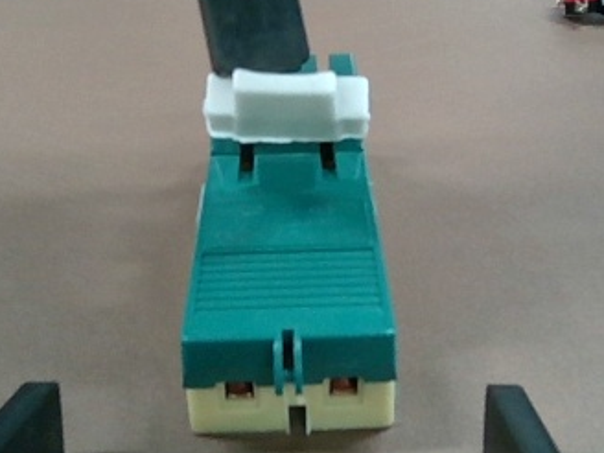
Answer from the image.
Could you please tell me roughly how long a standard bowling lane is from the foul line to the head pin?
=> About 18 metres (60 feet)
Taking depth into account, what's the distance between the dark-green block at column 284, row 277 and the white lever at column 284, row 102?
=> 2.0 in.
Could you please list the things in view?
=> There is a switch-like device on a flat surface, two dark gripper tips, and part of a small red and black object at the top right.
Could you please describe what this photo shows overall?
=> A device that looks like an electrical knife switch rests on a plain brownish surface, with its ridged cover facing the camera. A dark piece rises from its far end, and the tips of a gripper show at the lower corners.
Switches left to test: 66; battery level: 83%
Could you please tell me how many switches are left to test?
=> There are 66 switches left to test.
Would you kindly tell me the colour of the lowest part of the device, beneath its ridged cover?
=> Pale cream yellow
